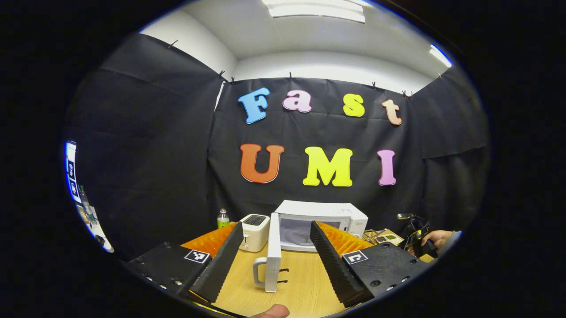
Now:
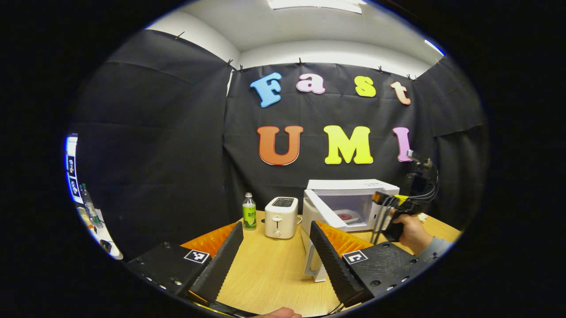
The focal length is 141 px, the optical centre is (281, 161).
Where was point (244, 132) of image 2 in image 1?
[229, 148]
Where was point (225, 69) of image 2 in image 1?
[216, 81]
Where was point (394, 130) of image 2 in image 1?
[379, 152]
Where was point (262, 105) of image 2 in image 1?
[248, 121]
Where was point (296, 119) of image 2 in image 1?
[279, 138]
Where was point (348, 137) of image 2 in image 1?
[329, 159]
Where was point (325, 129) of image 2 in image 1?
[306, 150]
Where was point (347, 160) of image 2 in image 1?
[325, 183]
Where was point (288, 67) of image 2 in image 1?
[277, 82]
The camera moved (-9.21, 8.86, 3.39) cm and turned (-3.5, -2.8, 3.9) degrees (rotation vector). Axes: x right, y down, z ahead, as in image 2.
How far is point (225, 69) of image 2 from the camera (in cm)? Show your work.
Match in image 1: (216, 81)
Lens distortion: too large to triangulate
Estimated depth ≈ 92.7 cm
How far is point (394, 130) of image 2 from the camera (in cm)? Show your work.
Match in image 1: (379, 152)
Lens distortion: too large to triangulate
Estimated depth ≈ 78.5 cm
